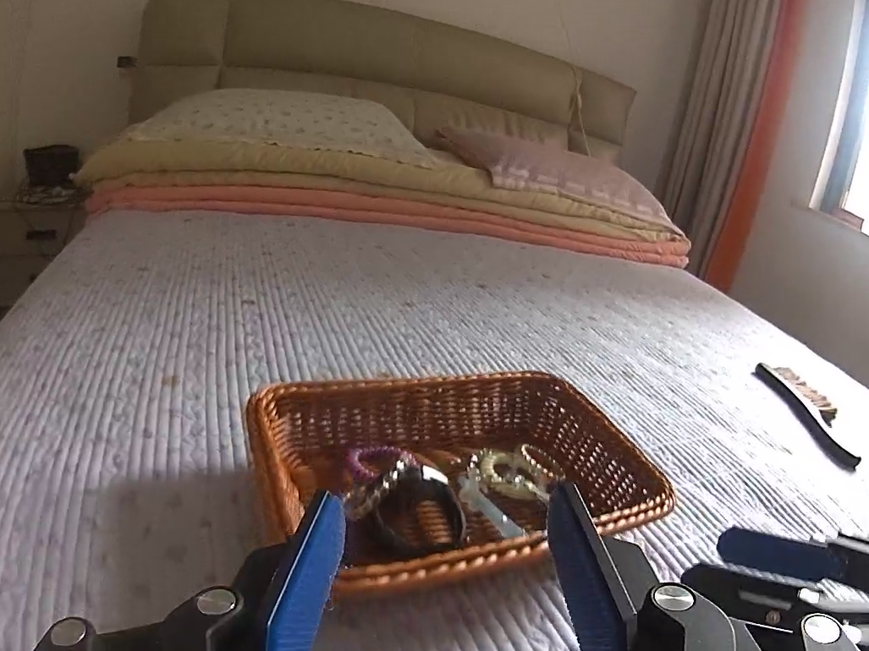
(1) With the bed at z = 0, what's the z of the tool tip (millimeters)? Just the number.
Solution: 181
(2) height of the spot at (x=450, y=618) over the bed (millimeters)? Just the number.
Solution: 0
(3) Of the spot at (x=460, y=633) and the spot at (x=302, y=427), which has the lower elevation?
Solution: spot at (x=460, y=633)
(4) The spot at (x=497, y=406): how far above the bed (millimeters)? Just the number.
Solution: 43
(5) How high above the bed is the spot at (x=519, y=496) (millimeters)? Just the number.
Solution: 24
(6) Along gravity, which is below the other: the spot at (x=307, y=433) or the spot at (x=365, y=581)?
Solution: spot at (x=307, y=433)
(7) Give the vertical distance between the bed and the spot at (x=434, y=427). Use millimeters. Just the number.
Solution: 29
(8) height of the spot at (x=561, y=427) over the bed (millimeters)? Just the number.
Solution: 37
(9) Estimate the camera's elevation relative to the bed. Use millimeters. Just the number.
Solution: 271
